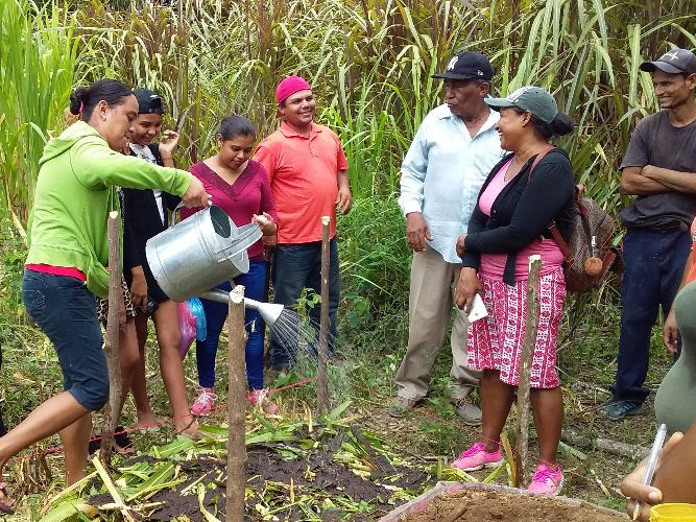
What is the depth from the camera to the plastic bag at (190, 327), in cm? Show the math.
Opposite edges: (181, 303), (183, 358)
Actual size across the view ≈ 27.4 cm
Size in the image = √((183 - 181)² + (358 - 303)²) = 55 px
Focal length ≈ 930 px
Depth = focal length × actual size / size in the image = 930 × 27.4 / 55 = 463.3 cm
